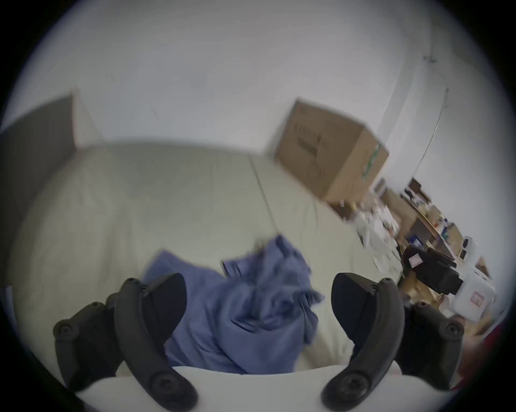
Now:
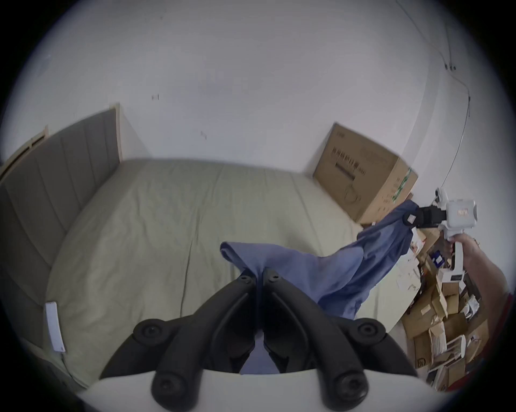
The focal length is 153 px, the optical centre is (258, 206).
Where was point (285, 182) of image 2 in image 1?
[240, 159]
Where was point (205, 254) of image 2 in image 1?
[131, 227]
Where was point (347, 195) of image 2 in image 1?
[310, 171]
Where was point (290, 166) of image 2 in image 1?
[249, 145]
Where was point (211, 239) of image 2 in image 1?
[141, 211]
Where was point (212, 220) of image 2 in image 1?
[147, 192]
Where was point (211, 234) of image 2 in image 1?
[142, 206]
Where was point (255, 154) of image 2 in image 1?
[210, 132]
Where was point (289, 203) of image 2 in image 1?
[241, 177]
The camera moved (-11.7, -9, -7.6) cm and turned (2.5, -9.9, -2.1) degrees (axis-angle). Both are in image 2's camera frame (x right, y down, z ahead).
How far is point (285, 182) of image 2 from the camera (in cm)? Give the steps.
Match in image 1: (240, 159)
Lens distortion: small
Without the rotation = (240, 159) rotated by (-2.5, 9.9, 2.1) degrees = (268, 166)
Shift in x = 268 - 285 = -17 px
Pixels from centre = 268 - 258 = 10 px
Depth = (focal length * move right - pixels from centre * move ahead) / shift = (153 * (-11.7) - 10 * (-7.6)) / (-17) = (-1790.1 - (-76)) / (-17) = -1714.1 / (-17) = 100.8 cm
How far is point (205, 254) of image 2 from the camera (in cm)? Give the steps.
Match in image 1: (131, 227)
Lens distortion: too large to triangulate
Estimated depth ~ 44.0 cm
